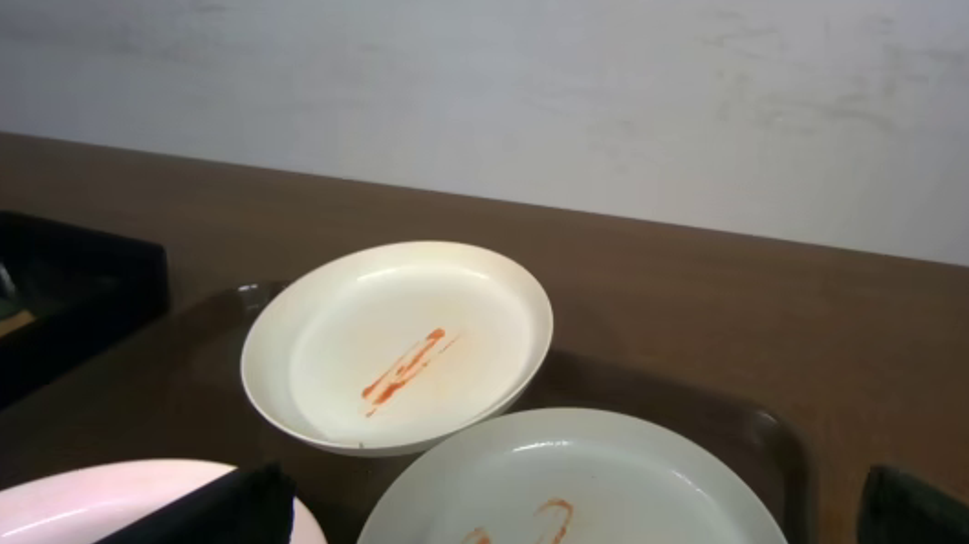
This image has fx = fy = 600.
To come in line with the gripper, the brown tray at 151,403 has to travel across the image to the right.
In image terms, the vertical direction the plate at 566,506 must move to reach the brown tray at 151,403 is up.
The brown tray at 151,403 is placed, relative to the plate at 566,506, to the left in this shot.
